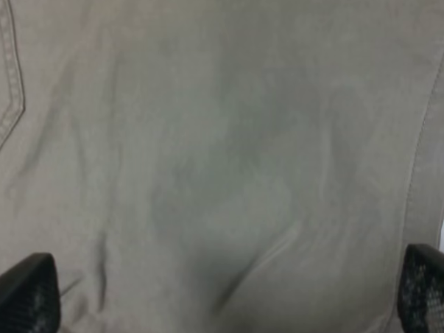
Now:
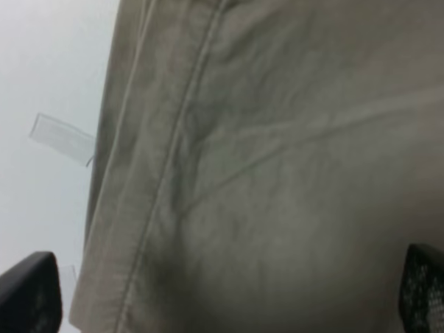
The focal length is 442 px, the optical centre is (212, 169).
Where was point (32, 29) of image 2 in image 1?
out of view
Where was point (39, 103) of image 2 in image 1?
out of view
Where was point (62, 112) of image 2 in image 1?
out of view
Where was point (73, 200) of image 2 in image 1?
out of view
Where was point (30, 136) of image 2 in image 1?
out of view
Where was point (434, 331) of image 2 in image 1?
on the gripper
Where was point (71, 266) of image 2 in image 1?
out of view
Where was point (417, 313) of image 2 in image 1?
on the gripper
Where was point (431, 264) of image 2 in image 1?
on the gripper
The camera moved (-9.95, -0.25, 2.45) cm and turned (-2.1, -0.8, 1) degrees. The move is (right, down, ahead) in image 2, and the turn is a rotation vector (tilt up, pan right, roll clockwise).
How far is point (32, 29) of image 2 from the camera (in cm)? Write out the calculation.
Same point in image 1: out of view, so can't triangulate
Estimated depth ≈ 19.9 cm
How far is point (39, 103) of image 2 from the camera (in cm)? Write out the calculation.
Same point in image 1: out of view, so can't triangulate
Estimated depth ≈ 20.6 cm
